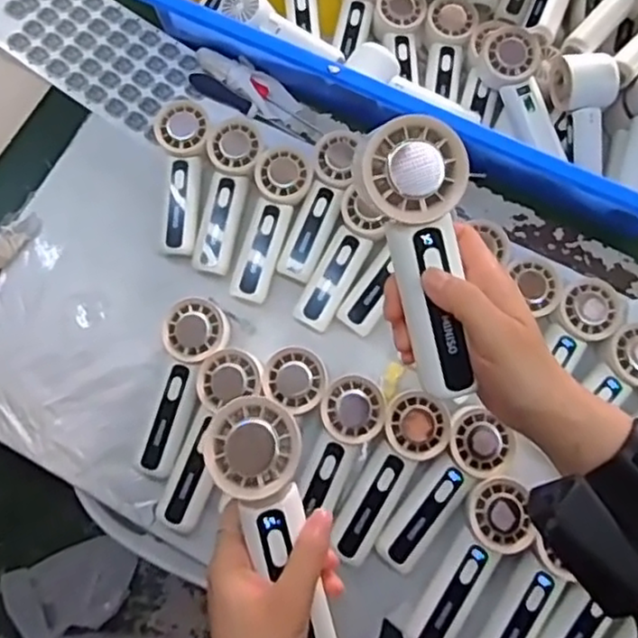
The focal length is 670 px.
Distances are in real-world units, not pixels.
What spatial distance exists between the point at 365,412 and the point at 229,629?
0.811 feet

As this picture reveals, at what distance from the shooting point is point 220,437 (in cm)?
43.4

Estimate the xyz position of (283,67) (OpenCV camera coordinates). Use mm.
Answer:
(-39, -281, 703)

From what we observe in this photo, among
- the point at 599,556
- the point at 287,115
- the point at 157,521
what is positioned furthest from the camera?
the point at 287,115

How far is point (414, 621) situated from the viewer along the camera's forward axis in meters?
0.637

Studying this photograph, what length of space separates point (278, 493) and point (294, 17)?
539mm

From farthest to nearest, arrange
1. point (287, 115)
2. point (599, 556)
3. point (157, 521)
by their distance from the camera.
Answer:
1. point (287, 115)
2. point (157, 521)
3. point (599, 556)

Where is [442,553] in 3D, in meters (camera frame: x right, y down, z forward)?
(0.110, 0.199, 0.650)

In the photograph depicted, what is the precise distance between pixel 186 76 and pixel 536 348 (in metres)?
0.546

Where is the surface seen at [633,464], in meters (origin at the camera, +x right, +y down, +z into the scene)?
(0.165, 0.072, 0.373)

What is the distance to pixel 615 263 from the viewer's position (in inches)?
28.08

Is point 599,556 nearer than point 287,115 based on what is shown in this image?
Yes

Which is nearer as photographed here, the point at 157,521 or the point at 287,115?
the point at 157,521

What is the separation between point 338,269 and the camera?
0.671 m

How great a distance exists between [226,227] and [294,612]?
0.373 metres

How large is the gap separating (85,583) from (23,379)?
82.0cm

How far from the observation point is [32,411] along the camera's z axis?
0.673m

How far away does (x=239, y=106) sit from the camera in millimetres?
722

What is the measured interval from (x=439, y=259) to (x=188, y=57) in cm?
51.3

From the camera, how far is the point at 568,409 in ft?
1.214

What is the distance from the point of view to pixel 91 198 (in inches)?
27.60

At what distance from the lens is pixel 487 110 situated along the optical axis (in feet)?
2.329

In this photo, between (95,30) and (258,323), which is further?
(95,30)
